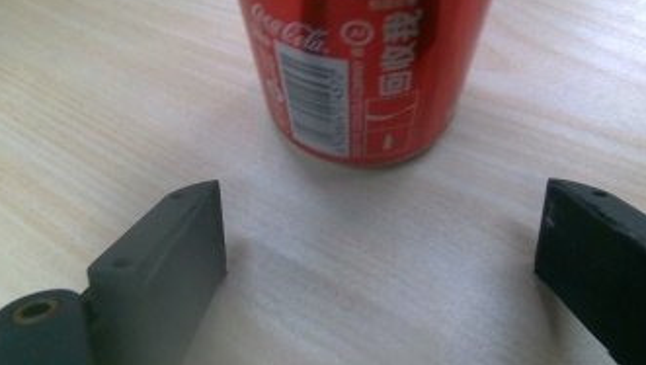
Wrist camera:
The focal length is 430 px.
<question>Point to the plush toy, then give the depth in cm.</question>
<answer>Not in this picture</answer>
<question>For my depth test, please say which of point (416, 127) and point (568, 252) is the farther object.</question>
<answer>point (416, 127)</answer>
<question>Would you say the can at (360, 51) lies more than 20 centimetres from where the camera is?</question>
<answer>No</answer>
